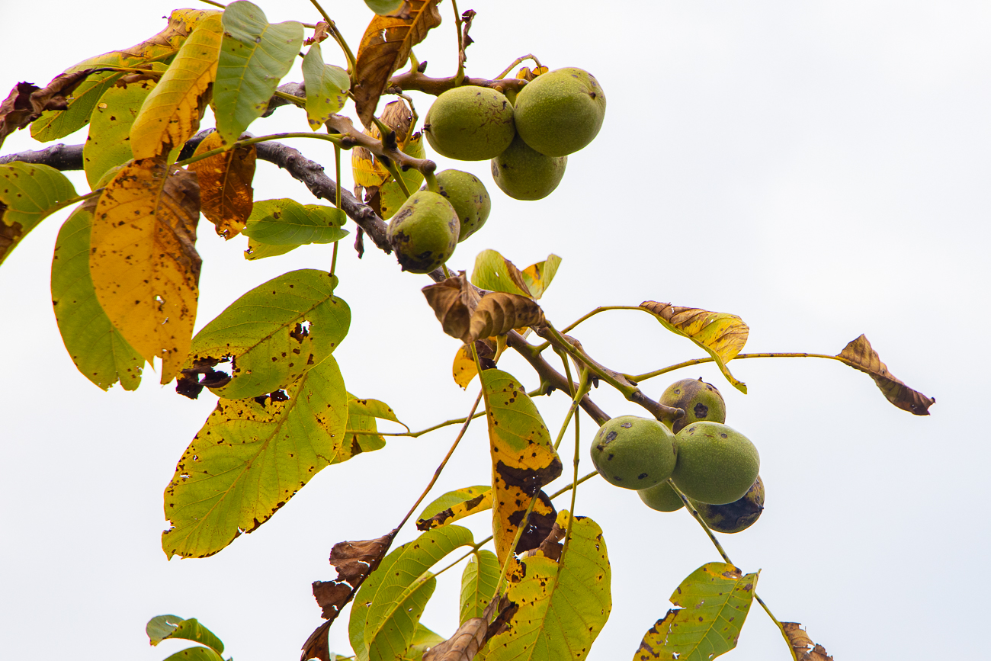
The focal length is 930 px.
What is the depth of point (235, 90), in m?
0.385
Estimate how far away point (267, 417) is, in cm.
52.4
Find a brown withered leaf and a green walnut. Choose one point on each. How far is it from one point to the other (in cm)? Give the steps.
Brown withered leaf: pixel (225, 184), depth ~ 49.2 cm
Green walnut: pixel (469, 123), depth ~ 50.0 cm
Gap in the image plane ~ 13.4 cm
Depth gap = 50.0 - 49.2 = 0.8 cm
Total distance = sqrt(gap in the image plane**2 + depth gap**2) = sqrt(13.4**2 + 0.8**2) = 13.4 cm
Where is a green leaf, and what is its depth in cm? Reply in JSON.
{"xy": [253, 462], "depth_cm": 52.2}
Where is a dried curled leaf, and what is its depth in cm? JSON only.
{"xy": [706, 332], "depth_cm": 51.6}
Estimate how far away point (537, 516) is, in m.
0.512
